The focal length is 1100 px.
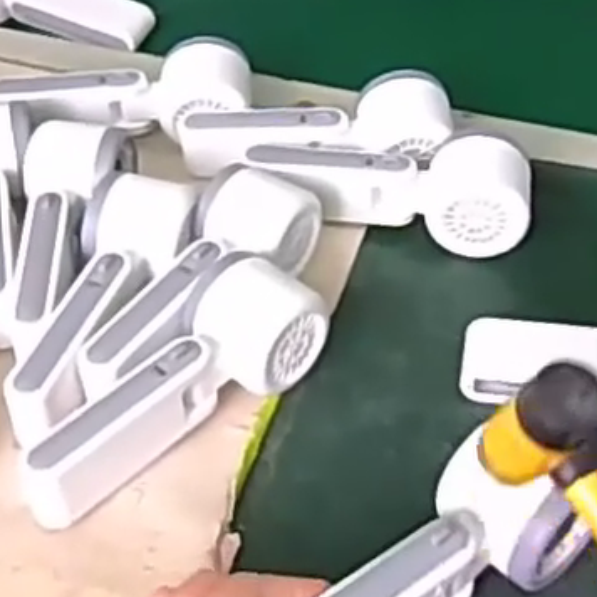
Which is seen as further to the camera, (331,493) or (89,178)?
(89,178)

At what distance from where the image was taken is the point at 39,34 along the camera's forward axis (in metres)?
0.812

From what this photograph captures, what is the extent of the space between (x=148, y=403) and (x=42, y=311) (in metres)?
0.083

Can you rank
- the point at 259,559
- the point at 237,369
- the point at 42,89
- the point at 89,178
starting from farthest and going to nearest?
the point at 42,89 → the point at 89,178 → the point at 237,369 → the point at 259,559

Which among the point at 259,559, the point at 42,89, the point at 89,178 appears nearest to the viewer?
the point at 259,559

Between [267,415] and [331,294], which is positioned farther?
[331,294]

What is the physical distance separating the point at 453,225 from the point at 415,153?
5.1cm

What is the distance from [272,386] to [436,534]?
5.13 inches

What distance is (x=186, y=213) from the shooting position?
597 mm

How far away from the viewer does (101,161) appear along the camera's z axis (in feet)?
2.048

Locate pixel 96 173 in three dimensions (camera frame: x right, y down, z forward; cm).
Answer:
(-11.5, -7.1, 62.1)

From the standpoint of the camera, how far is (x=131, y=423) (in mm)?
507

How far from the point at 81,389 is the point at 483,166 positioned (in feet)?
0.838

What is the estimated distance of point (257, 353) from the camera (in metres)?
0.542

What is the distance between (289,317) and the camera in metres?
0.544

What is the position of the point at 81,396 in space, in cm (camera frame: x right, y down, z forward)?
(-10.4, 4.6, 52.8)

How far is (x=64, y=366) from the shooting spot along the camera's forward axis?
0.526m

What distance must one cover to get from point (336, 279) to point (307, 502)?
6.18 inches

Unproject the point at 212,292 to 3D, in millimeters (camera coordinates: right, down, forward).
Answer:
(-43, -3, 552)

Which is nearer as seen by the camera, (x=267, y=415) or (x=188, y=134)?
(x=267, y=415)

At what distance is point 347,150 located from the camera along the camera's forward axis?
26.13 inches

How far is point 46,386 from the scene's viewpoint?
1.709ft

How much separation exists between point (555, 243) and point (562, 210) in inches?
0.96
